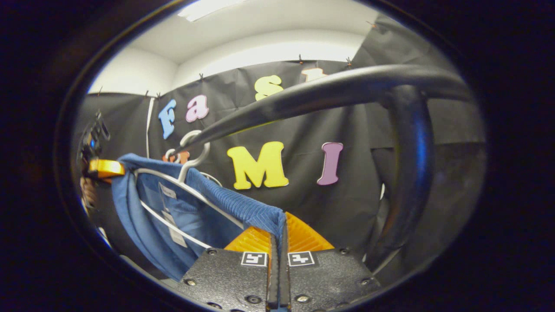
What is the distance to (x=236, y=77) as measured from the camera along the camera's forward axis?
0.800 metres

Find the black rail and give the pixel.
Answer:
(303, 95)

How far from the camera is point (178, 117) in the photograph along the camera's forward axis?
0.855m

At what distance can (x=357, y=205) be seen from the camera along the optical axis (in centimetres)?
76.6

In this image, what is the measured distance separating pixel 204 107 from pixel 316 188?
38.61 inches

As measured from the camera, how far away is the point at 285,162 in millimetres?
802

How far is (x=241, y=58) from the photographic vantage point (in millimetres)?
815

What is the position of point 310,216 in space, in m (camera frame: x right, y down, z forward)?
(0.205, 0.416, 0.809)

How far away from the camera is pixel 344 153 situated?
770 millimetres

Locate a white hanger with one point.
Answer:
(191, 162)

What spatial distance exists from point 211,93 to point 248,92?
0.298 meters

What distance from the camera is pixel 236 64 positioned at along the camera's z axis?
820 mm

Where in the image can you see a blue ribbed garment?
(174,216)

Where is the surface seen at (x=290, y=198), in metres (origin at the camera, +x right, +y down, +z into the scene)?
(0.073, 0.267, 0.810)

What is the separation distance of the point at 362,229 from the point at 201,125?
1.432 metres

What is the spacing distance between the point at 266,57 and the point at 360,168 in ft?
3.683

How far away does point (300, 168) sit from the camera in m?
0.796
